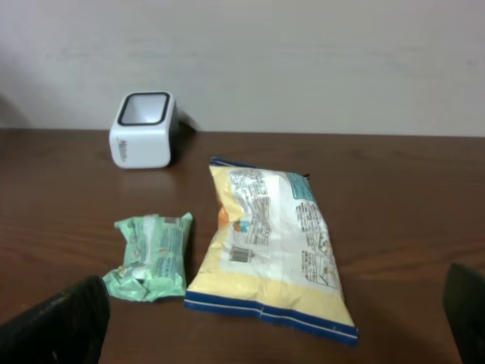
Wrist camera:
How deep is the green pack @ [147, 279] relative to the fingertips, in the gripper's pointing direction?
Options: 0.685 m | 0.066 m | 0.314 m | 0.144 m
0.144 m
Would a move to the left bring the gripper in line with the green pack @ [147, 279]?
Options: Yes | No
Yes
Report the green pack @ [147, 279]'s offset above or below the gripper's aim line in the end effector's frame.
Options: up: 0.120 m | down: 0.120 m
down: 0.120 m
